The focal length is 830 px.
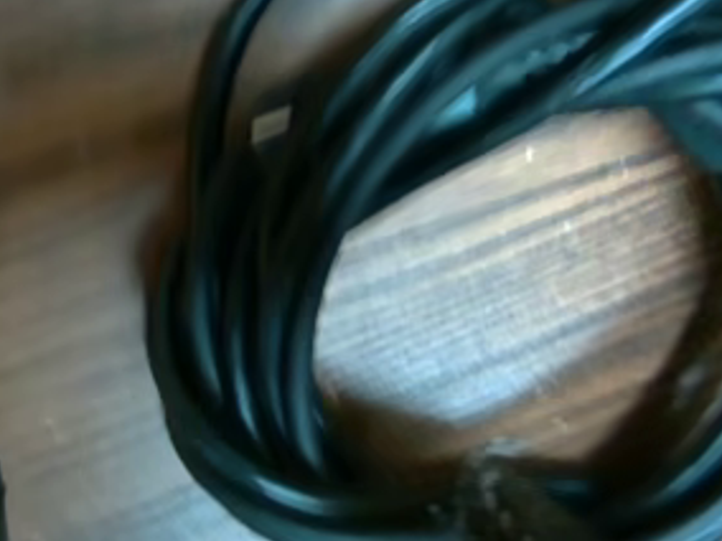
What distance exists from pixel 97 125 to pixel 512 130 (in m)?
0.06

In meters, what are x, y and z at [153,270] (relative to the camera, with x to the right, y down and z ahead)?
(-0.032, 0.000, 0.123)

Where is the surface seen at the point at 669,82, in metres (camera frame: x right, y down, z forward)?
(0.040, -0.025, 0.114)

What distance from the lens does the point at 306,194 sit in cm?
11.3

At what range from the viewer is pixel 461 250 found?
0.13 metres

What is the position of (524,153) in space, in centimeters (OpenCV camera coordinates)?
(2.4, -1.8, 13.0)

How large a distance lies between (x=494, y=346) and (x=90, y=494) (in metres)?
0.07

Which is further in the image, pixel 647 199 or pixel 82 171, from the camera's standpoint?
pixel 647 199

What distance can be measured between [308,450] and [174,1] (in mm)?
68

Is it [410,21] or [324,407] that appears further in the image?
[324,407]

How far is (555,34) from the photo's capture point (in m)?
0.11

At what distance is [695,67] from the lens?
0.11 m

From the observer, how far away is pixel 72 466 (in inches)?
5.15

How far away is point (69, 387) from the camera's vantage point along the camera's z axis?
126 millimetres

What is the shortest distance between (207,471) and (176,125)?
0.165 ft

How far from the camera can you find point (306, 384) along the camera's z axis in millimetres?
120

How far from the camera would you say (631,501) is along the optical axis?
5.74 inches

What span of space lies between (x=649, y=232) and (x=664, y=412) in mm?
33

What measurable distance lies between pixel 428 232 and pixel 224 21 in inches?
1.77

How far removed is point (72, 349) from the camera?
124mm
